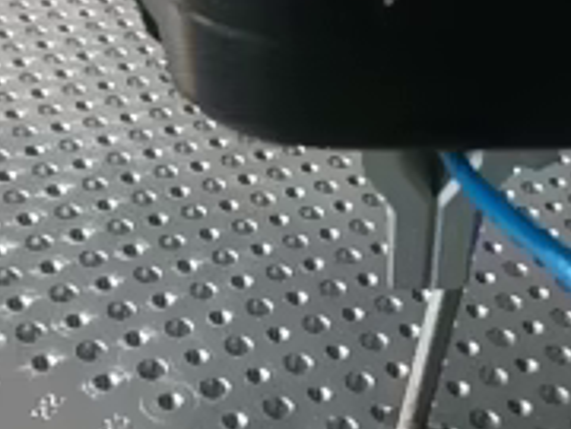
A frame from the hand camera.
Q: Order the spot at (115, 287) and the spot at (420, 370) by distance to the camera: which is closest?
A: spot at (420, 370)
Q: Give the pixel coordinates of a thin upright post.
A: (426, 373)
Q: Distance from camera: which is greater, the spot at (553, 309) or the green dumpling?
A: Not visible.
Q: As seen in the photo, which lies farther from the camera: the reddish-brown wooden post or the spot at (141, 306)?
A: Not in view.
